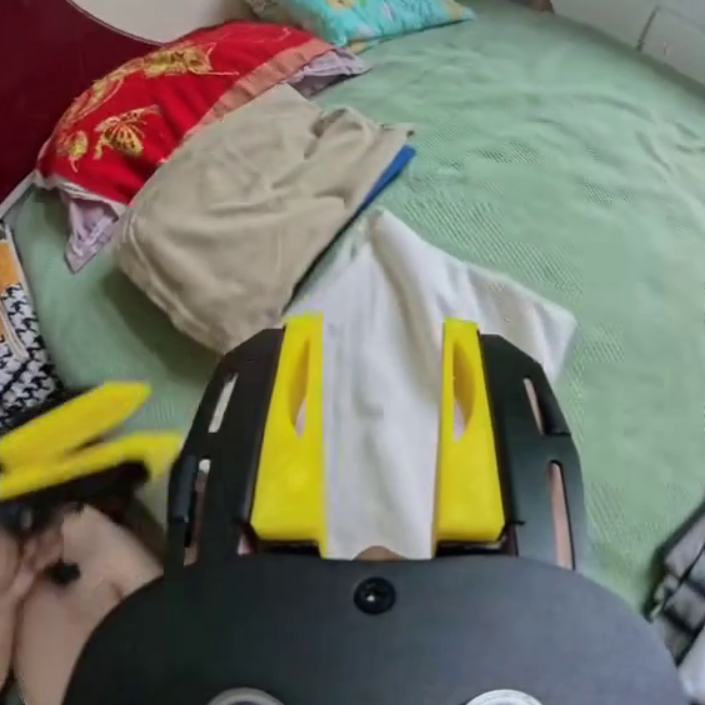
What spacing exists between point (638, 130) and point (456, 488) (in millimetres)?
734

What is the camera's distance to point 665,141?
0.404 metres

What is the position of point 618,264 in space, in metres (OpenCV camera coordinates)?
(0.294, -0.095, 0.309)

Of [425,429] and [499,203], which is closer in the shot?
[425,429]

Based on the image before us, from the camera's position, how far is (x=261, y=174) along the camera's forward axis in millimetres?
348

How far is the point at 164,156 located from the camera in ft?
1.389

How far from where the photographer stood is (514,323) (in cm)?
29.9

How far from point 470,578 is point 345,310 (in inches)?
11.07

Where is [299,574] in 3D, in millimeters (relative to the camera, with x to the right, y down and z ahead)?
(-9, 36, 50)

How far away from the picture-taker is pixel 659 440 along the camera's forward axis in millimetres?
240

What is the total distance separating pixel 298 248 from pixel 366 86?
42.6 cm

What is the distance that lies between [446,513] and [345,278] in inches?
11.40

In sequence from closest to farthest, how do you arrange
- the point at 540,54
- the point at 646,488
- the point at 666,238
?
the point at 646,488 → the point at 666,238 → the point at 540,54

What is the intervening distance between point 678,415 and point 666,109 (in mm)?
758

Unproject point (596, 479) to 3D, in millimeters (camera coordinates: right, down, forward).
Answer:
(205, 112, 241)

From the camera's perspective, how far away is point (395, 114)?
462 millimetres

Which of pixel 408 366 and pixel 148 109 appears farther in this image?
pixel 148 109

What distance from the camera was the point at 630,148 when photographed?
1.273 feet

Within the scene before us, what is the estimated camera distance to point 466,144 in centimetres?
41.0

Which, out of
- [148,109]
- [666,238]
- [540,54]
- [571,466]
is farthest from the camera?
[540,54]

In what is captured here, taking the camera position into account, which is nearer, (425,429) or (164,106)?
(425,429)

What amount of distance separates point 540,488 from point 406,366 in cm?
23.0

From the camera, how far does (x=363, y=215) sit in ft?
1.209
